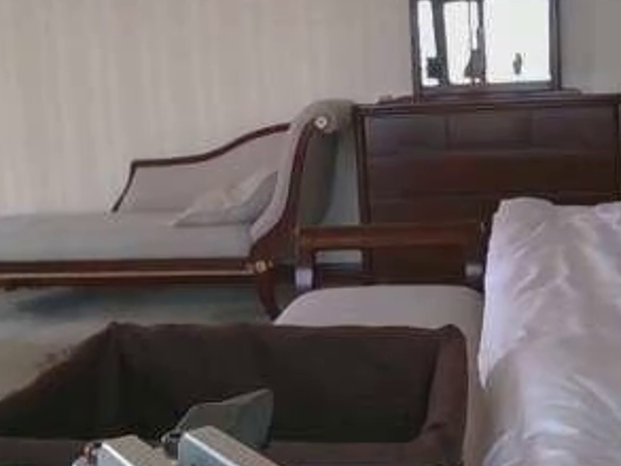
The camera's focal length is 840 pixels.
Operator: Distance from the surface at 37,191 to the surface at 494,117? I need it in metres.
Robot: roughly 2.36 m
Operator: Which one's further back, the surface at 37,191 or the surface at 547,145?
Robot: the surface at 37,191
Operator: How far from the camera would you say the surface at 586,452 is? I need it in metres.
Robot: roughly 0.62 m
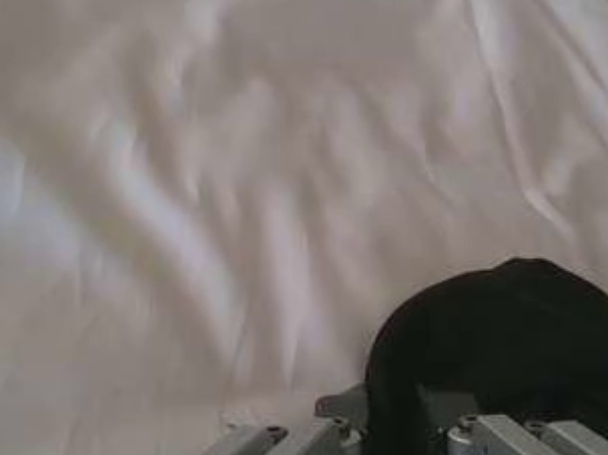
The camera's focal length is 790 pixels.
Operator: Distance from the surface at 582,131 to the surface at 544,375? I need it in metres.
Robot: roughly 0.23 m
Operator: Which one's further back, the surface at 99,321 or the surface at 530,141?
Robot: the surface at 530,141
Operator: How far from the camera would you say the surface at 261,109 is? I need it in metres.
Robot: roughly 0.31 m
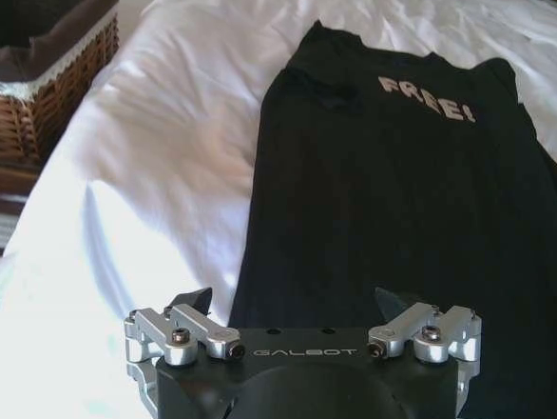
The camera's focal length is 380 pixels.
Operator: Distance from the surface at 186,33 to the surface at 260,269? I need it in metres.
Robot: roughly 0.35 m
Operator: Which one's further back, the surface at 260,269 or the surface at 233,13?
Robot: the surface at 233,13
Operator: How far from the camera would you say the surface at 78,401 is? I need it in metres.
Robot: roughly 0.22 m
